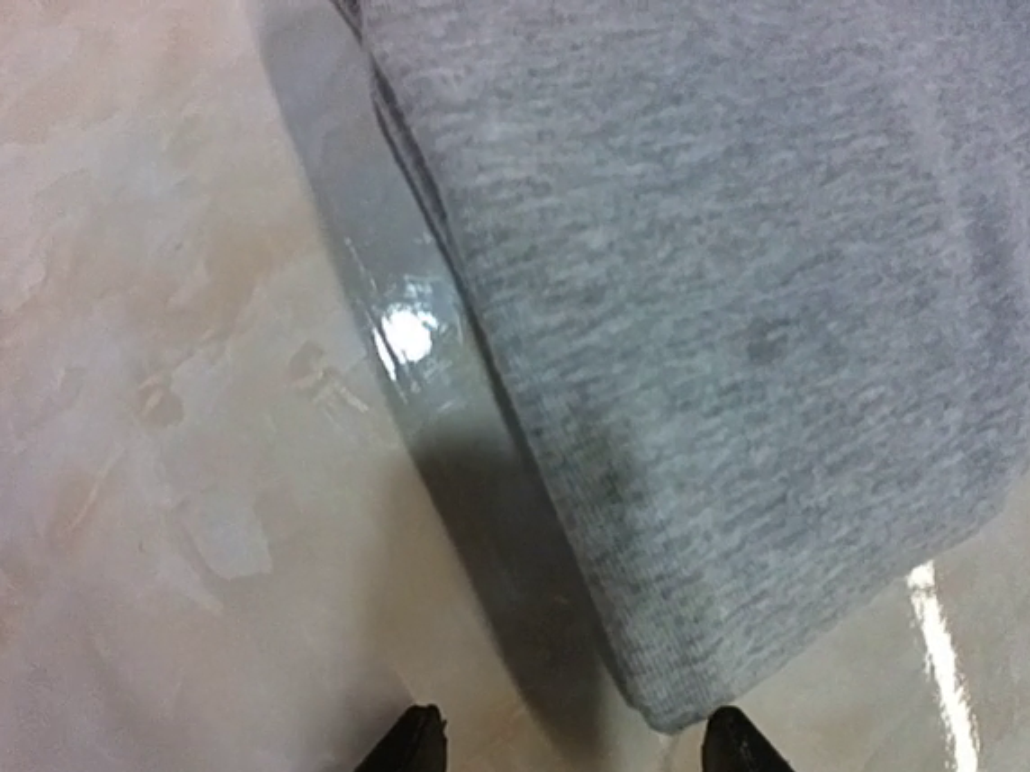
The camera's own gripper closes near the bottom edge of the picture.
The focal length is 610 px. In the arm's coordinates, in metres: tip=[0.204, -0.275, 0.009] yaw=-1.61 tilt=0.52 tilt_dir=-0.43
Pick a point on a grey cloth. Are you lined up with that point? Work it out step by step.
Grey cloth: at (798, 261)
Spot straight below the gripper: (565, 721)
Gap right in the picture ≈ 0.036 m
Gap up in the picture ≈ 0.079 m
Picture right, in the arm's axes = (cos(yaw), sin(yaw)) = (cos(-1.61), sin(-1.61)) = (-0.039, -0.999)
Picture up, in the arm's axes = (-sin(yaw), cos(yaw)) = (0.999, -0.039)
Move = gap right × picture right + gap up × picture up = 0.036 × (-0.039, -0.999) + 0.079 × (0.999, -0.039) = (0.078, -0.039) m
New position = tip + move = (0.204, -0.275) + (0.078, -0.039) = (0.282, -0.314) m
Length of the move = √(0.078² + (-0.039)²) = 0.087 m
Lined up (within 0.02 m)? 0.087 ≥ 0.02, so no
